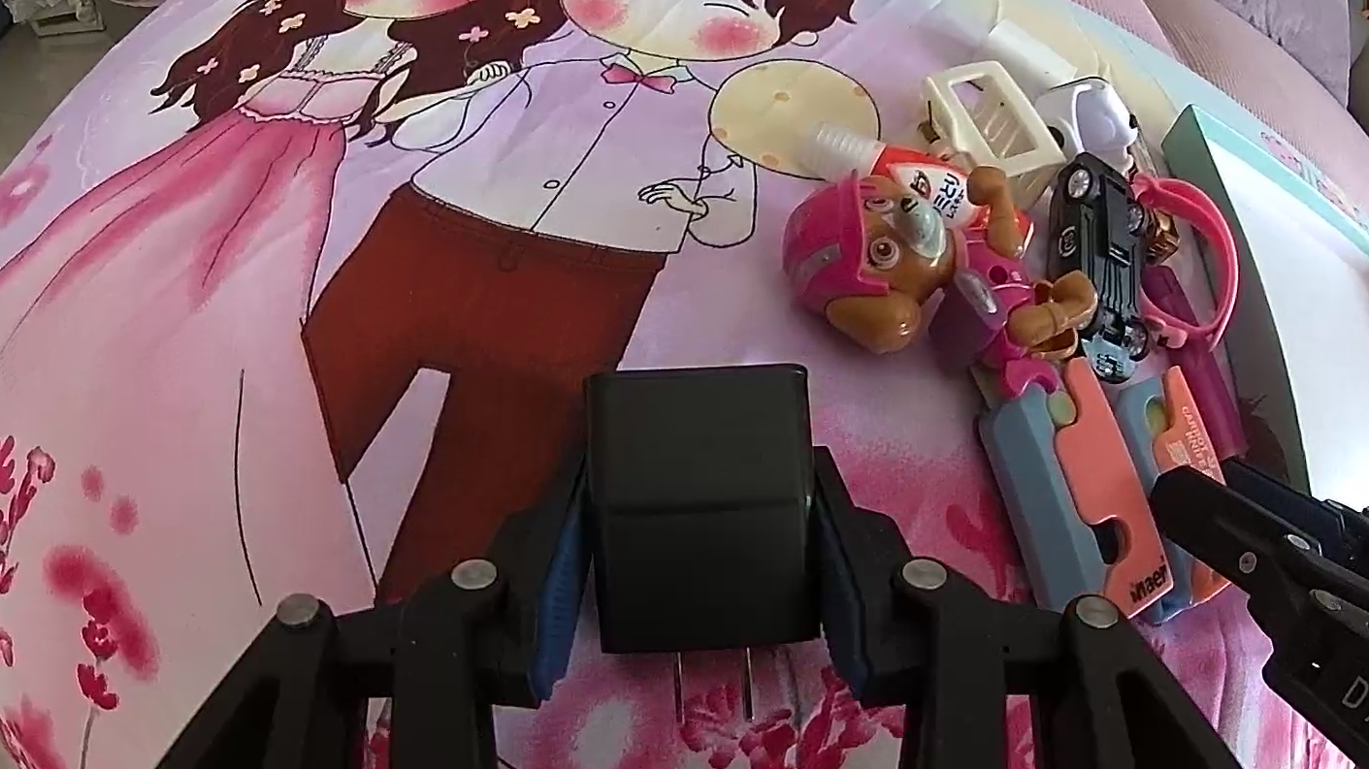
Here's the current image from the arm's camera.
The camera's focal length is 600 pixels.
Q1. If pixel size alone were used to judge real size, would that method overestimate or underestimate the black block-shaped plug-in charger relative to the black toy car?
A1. overestimate

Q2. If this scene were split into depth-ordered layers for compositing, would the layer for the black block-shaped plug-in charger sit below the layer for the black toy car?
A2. no

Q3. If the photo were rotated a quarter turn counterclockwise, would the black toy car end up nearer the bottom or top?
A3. top

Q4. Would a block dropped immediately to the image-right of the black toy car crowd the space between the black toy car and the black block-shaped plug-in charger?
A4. no

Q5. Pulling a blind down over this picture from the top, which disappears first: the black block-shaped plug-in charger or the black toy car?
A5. the black toy car

